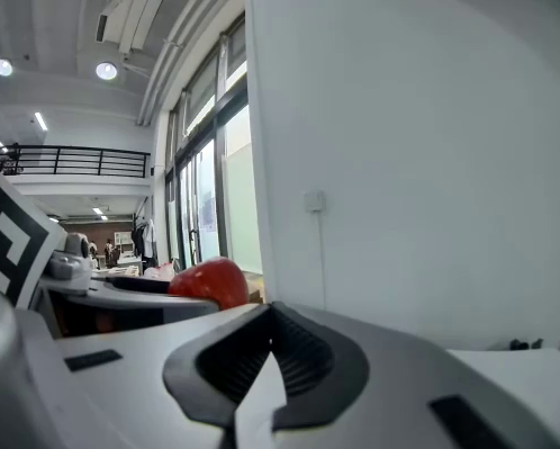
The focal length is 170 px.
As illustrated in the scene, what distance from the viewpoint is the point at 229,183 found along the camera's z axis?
5.810 ft

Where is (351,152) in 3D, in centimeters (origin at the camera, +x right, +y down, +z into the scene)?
(28.6, -28.3, 61.5)

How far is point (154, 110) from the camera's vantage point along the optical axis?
11.204 feet

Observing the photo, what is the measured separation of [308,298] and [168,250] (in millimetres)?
3718

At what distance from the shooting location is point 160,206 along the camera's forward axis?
331.7cm

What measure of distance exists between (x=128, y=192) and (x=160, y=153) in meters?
1.45

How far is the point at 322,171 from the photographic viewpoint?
70.7 cm

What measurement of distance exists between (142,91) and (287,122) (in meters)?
5.70

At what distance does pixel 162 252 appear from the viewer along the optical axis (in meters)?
3.29

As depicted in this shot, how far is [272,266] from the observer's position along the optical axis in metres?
0.91

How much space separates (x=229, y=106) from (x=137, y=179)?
3768 millimetres

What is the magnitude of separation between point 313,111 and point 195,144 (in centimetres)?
219.5

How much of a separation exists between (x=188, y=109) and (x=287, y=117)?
131.33 inches

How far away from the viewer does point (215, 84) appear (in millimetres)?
1798

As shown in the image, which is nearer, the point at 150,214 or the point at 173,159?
the point at 173,159

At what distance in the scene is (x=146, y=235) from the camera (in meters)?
2.97

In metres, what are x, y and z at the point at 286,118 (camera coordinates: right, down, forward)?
(0.036, -0.563, 0.812)

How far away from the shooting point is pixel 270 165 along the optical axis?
0.91 m

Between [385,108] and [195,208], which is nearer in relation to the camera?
[385,108]

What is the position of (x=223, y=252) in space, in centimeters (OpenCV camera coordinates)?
(-61.8, 31.1, 178.8)

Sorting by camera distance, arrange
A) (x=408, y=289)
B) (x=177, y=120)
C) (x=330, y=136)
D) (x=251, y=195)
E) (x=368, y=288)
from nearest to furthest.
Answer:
(x=408, y=289)
(x=368, y=288)
(x=330, y=136)
(x=251, y=195)
(x=177, y=120)

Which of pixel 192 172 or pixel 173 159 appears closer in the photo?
pixel 192 172

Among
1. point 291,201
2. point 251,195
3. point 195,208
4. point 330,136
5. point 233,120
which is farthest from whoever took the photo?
point 195,208
